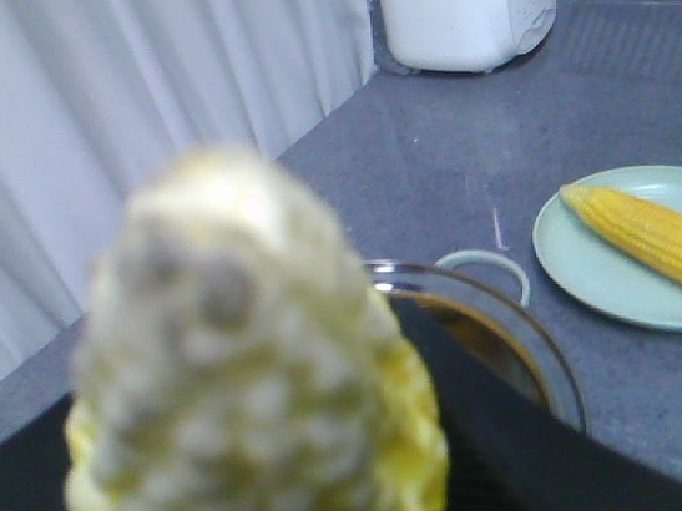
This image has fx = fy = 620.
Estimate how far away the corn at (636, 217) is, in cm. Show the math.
Actual size ≈ 4.8 cm
Endpoints: (620, 249), (646, 199)
Size in the image = √((646 − 620)² + (249 − 199)²) = 56 px
Depth = focal length × actual size ÷ size in the image = 620 × 4.8 ÷ 56 = 53.1 cm
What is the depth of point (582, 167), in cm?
66.1
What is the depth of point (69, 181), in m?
0.65
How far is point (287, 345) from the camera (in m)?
0.07
